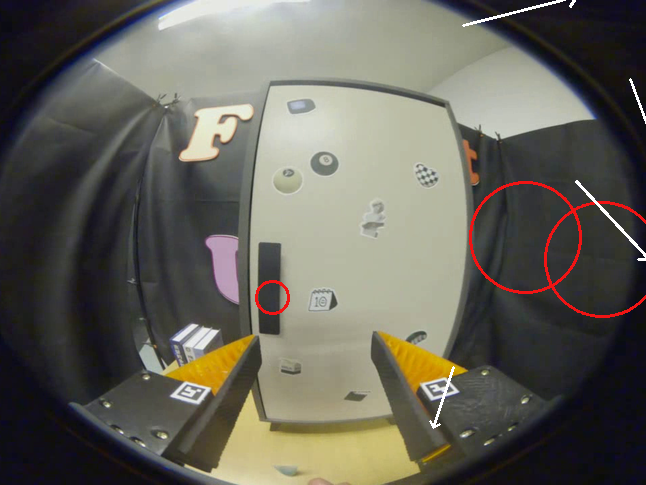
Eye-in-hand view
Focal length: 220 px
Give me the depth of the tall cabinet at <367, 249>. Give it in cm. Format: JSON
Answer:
{"answer_cm": 31.8}
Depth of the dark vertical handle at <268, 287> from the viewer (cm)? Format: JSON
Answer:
{"answer_cm": 30.0}
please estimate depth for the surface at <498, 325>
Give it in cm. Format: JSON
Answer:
{"answer_cm": 64.3}
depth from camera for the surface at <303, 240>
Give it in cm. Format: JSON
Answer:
{"answer_cm": 31.2}
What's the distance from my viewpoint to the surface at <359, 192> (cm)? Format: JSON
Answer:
{"answer_cm": 31.6}
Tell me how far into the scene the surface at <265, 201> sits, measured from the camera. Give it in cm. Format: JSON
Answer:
{"answer_cm": 30.8}
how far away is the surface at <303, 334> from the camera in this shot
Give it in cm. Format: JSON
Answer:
{"answer_cm": 31.6}
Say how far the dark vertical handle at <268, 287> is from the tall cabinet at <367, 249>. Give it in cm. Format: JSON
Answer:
{"answer_cm": 15.6}
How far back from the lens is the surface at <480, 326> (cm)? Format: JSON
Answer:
{"answer_cm": 74.7}
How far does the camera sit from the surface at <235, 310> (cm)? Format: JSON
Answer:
{"answer_cm": 77.5}
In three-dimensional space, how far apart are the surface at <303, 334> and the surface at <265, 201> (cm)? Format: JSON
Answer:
{"answer_cm": 23.9}
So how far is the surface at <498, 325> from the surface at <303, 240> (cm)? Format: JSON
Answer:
{"answer_cm": 93.1}
